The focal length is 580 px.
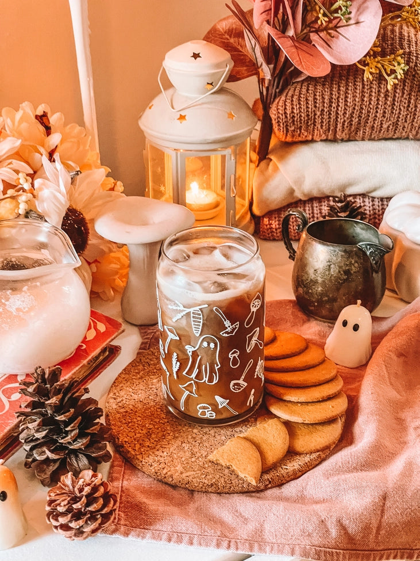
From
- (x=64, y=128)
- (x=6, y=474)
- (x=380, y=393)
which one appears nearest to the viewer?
(x=6, y=474)

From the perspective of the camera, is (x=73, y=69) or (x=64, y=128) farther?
(x=73, y=69)

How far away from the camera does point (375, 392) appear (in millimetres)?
565

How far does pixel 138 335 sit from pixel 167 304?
7.9 inches

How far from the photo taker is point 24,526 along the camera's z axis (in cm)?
45

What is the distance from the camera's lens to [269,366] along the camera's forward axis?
590mm

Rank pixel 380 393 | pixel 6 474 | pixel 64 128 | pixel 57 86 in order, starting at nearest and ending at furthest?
pixel 6 474 → pixel 380 393 → pixel 64 128 → pixel 57 86

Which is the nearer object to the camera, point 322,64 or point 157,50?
point 322,64

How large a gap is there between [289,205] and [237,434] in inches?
17.4

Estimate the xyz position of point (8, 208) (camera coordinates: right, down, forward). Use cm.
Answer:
(-22, -8, 63)

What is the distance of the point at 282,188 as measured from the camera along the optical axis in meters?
0.86

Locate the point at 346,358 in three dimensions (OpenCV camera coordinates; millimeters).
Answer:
(154, 88, 648)

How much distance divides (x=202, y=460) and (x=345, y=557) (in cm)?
14

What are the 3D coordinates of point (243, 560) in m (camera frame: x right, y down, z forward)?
(0.03, 0.22, 0.45)

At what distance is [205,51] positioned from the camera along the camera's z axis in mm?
774

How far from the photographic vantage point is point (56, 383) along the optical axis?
0.50 m

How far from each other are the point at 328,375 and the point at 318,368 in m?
0.02

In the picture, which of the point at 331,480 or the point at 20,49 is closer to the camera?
the point at 331,480

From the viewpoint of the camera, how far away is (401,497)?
47cm

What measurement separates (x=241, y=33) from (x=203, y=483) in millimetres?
649

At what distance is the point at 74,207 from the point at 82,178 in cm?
4

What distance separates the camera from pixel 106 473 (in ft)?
1.66

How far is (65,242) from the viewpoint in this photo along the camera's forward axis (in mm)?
578
